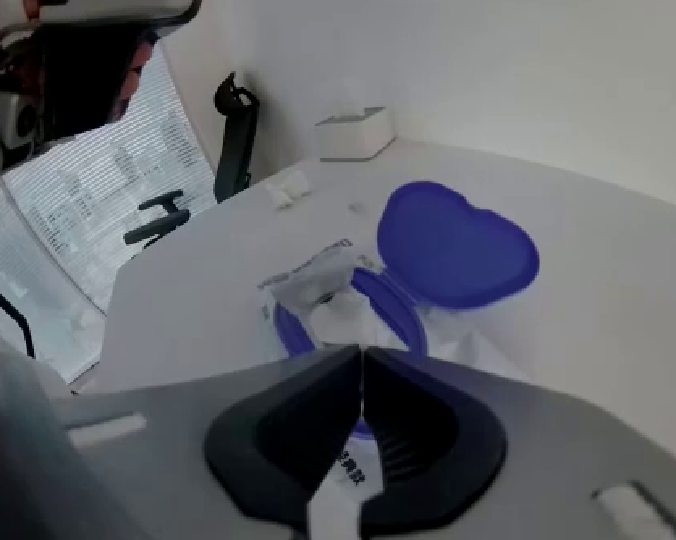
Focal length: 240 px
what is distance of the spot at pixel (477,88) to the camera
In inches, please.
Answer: 10.4 in
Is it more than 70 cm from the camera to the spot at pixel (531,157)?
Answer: no
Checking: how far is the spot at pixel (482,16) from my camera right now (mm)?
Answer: 181 mm
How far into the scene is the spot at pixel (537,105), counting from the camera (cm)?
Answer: 21.5 cm
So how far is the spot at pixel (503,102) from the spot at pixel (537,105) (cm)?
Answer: 5.1 cm
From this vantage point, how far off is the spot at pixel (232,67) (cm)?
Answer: 88.5 cm
